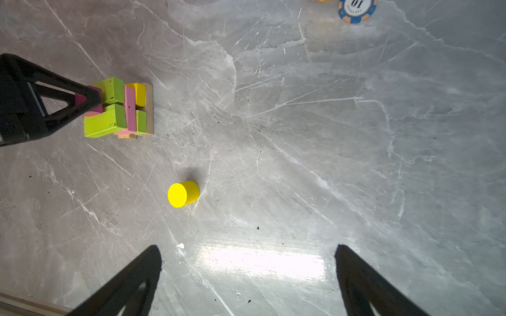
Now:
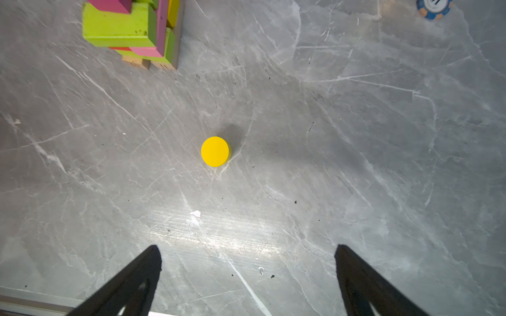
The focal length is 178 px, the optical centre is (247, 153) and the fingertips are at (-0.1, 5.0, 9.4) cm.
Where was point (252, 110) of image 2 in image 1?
[209, 152]
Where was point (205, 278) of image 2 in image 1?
[195, 302]
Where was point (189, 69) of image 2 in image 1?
[161, 131]
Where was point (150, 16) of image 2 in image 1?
[117, 111]
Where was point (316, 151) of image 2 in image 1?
[268, 177]
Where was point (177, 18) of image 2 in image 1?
[146, 98]
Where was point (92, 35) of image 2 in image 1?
[89, 134]
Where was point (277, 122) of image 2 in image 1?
[230, 158]
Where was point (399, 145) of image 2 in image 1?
[352, 156]
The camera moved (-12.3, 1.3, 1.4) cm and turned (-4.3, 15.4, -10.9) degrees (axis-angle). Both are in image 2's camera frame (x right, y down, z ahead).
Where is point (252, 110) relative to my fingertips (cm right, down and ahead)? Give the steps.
In image 1: (209, 152)
Lens distortion: small
With the camera's turn undone = (209, 152) rotated by (4.3, -15.4, 10.9) degrees = (157, 125)
Shift in x = 157 - 252 = -95 px
Pixels from centre = 157 - 247 = -90 px
Depth = (focal length × move right - pixels from centre × move ahead) / shift = (178 × (-12.3) - (-90) × 1.4) / (-95) = (-2189.4 - (-126)) / (-95) = -2063.4 / (-95) = 21.7 cm
Right of the camera ≈ 0.7 cm
Down from the camera ≈ -4.9 cm
Offset = (right, down, depth) - fingertips = (0.7, -4.9, 21.7) - (-0.1, 5.0, 9.4) = (0.8, -9.9, 12.3) cm
Would closing now pinch that exact spot? no
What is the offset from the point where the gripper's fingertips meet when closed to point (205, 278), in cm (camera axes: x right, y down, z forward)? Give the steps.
In image 1: (195, 302)
Lens distortion: small
With the camera's turn undone = (195, 302) rotated by (4.3, -15.4, 10.9) degrees = (112, 282)
Shift in x = 112 - 205 = -93 px
Pixels from centre = 112 - 247 = -135 px
Depth = (focal length × move right - pixels from centre × move ahead) / shift = (178 × (-12.3) - (-135) × 1.4) / (-93) = (-2189.4 - (-189)) / (-93) = -2000.4 / (-93) = 21.5 cm
Right of the camera ≈ -5.0 cm
Down from the camera ≈ 14.2 cm
Offset = (right, down, depth) - fingertips = (-5.0, 14.2, 21.5) - (-0.1, 5.0, 9.4) = (-4.9, 9.2, 12.1) cm
Would closing now pinch that exact spot? no
